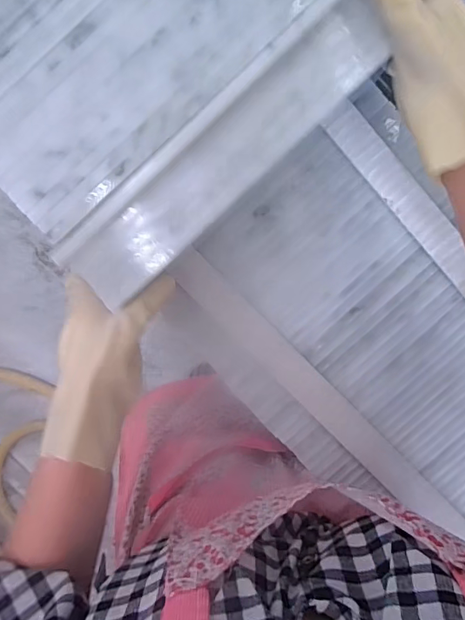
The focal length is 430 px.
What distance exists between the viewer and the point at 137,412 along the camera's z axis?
691mm

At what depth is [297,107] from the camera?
29.7 cm

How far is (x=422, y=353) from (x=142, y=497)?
0.341 metres

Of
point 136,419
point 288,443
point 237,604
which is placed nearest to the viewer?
point 237,604

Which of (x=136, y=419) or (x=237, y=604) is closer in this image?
(x=237, y=604)

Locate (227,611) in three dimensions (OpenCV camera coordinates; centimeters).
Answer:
(-0.2, 14.9, 22.7)

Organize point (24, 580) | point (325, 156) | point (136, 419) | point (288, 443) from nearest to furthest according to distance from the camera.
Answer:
1. point (24, 580)
2. point (325, 156)
3. point (288, 443)
4. point (136, 419)

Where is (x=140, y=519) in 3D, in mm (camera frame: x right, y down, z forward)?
(-96, 217, 468)

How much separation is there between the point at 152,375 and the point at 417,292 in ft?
3.021

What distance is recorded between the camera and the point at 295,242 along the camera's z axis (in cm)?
42.0

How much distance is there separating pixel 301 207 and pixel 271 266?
0.065 metres

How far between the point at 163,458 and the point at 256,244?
30.2 cm

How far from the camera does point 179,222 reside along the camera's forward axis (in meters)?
0.304

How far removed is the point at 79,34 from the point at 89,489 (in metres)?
0.323

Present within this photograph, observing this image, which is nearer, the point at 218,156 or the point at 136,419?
the point at 218,156

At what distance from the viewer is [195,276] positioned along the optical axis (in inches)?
16.30

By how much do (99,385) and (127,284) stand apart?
0.072 meters

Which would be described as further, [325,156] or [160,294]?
[325,156]

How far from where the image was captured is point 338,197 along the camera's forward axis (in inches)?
16.22

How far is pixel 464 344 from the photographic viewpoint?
1.454 ft

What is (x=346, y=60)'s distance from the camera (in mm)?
294

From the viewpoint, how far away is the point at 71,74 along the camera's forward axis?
0.959 ft

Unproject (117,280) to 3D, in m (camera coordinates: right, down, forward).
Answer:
(-0.083, -0.023, 0.308)
